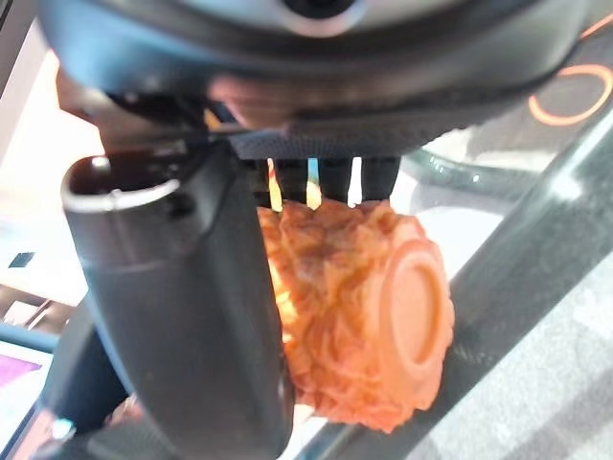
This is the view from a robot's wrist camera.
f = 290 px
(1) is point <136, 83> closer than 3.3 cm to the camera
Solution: no
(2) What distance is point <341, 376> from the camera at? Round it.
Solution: 10 cm
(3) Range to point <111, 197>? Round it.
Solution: 4 cm
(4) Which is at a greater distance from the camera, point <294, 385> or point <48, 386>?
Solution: point <48, 386>
